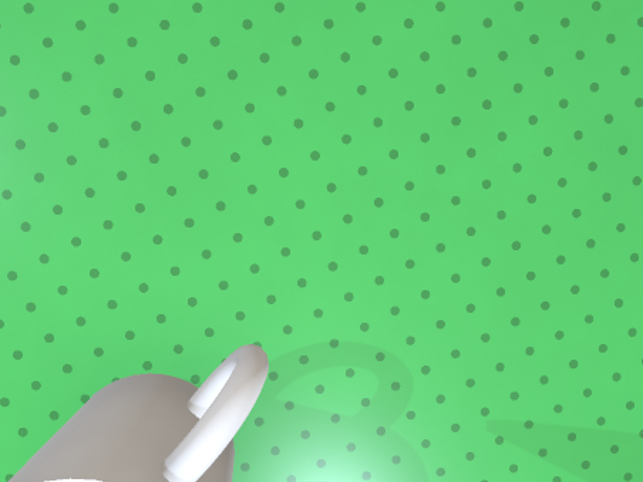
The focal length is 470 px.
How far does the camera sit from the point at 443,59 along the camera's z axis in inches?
7.67

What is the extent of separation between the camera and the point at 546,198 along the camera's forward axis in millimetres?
202

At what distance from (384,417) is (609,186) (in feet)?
0.434

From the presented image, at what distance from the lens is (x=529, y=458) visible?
205 millimetres

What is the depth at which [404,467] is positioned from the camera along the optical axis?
19.8 centimetres

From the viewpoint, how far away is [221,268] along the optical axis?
7.29 inches

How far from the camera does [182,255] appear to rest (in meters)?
0.183

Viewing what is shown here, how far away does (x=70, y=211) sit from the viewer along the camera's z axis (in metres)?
0.177

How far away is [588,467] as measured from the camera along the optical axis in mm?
208

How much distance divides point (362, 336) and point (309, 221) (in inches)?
2.04

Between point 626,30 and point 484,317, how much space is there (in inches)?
5.05

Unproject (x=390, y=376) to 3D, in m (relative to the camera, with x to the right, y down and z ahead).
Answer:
(0.028, 0.056, 0.196)

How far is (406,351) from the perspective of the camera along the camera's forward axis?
19.6cm

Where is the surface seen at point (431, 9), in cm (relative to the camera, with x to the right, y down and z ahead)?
(4.3, -9.0, 19.4)

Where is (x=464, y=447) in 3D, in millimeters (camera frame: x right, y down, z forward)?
(60, 87, 201)

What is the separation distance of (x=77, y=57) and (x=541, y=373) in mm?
225
